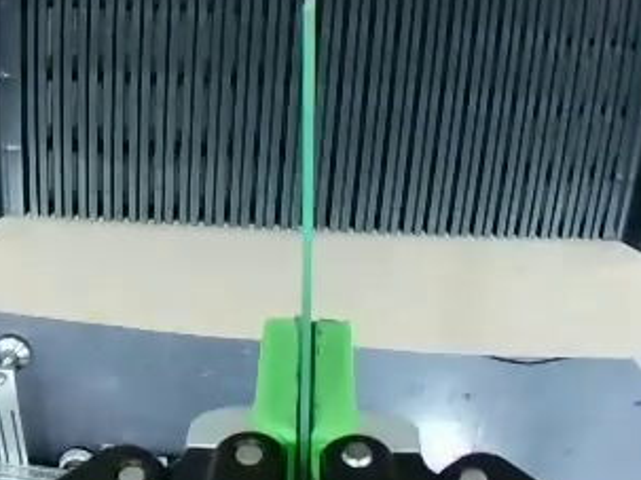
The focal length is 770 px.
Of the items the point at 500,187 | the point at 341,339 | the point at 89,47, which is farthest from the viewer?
the point at 500,187

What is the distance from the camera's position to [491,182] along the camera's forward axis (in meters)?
0.48

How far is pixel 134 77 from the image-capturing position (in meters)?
0.43

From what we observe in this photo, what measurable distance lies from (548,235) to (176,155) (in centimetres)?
25.2

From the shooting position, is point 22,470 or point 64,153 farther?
point 22,470

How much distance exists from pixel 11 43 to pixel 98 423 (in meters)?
1.30

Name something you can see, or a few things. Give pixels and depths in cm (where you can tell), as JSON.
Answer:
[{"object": "rack", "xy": [125, 89], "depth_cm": 43.4}, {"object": "bcb", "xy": [307, 163]}]

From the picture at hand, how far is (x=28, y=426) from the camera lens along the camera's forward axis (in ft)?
5.09

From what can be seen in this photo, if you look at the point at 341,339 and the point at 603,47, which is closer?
the point at 341,339

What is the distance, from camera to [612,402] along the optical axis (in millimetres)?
1722

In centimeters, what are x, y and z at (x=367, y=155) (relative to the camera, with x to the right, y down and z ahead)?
(2.9, -5.2, 46.4)

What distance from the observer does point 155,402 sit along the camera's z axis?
1.56 metres

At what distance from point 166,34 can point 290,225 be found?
14.3cm

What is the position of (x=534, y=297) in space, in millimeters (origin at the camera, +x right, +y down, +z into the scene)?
(155, 43, 537)

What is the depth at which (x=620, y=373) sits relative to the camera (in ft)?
5.54

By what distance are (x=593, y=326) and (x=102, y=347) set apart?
3.786ft

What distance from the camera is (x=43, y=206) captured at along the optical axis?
45.5 centimetres

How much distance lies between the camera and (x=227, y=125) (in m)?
0.45
